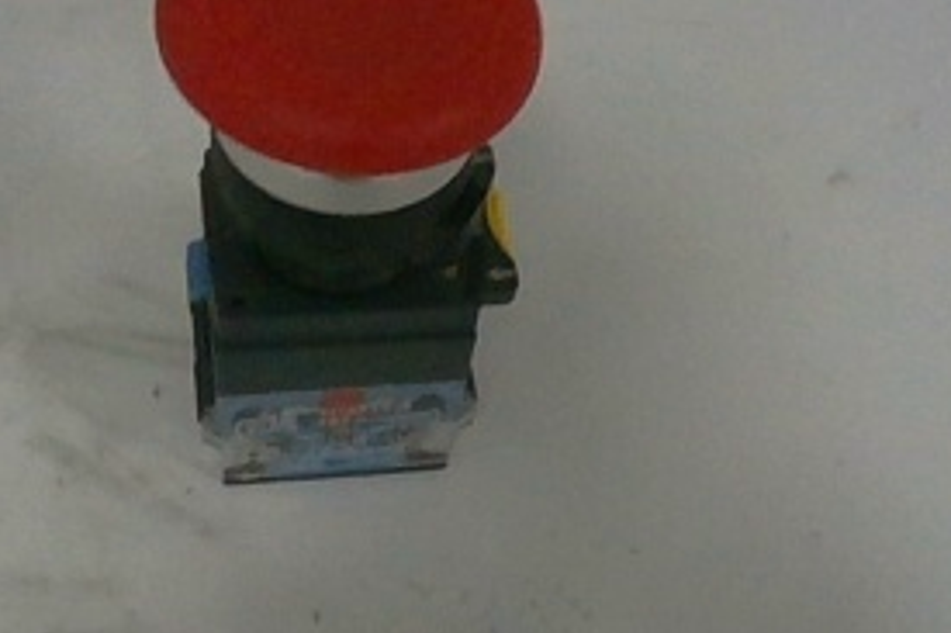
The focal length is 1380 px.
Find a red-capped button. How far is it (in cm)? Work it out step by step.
Pixel: (347, 19)
Edge pixels: (157, 24), (537, 24)
Apparent span = 537 - 157 = 380 px
Physical span ~ 3.7 cm
Distance from the camera = focal length * physical span / apparent span = 1380 * 3.7 / 380 = 13.4 cm
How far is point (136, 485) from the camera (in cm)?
19.3
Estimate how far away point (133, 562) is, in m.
0.188
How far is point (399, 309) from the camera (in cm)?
16.0
